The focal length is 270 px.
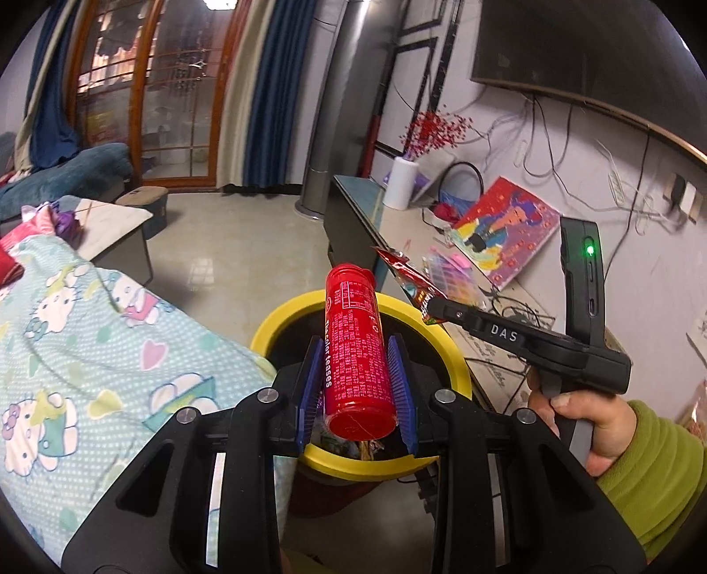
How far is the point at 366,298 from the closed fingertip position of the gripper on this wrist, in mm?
28

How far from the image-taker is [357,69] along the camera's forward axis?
1296 mm

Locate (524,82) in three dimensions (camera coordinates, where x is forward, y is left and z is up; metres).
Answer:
(0.535, -0.520, 0.606)

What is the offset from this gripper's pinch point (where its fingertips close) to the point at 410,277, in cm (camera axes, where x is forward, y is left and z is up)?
(11.9, -5.3, 3.8)

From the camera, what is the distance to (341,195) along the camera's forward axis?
110.2cm

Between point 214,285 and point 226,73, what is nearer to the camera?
point 214,285

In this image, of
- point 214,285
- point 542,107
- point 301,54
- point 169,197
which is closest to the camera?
point 542,107

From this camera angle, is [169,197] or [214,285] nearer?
[214,285]

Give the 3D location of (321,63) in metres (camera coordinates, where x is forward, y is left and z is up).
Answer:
(1.502, 0.229, 1.586)

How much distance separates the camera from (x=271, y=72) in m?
1.355

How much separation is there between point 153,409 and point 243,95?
6.433ft

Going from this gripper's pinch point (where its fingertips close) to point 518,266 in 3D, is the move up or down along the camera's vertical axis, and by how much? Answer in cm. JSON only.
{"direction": "up", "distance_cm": 7.7}

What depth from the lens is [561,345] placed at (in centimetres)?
12.2

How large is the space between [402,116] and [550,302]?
131.7cm

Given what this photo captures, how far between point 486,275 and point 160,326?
0.767 m

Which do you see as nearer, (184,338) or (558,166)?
(184,338)

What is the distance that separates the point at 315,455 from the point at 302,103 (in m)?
2.095

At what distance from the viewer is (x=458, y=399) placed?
7.4 centimetres

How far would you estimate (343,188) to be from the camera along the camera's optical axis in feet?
3.635

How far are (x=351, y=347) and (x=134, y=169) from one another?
2.582 meters

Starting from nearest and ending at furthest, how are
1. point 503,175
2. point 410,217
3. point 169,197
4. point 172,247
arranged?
point 503,175, point 410,217, point 172,247, point 169,197

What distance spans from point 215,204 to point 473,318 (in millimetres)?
1974

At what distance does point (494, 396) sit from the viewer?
39.0 cm

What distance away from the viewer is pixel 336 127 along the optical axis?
1.488 meters

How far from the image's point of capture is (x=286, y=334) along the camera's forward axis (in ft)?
1.143

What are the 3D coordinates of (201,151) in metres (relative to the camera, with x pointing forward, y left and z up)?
(1.830, 1.272, 1.089)

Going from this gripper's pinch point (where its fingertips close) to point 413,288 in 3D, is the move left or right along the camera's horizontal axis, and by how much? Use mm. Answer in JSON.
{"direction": "right", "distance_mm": 57}
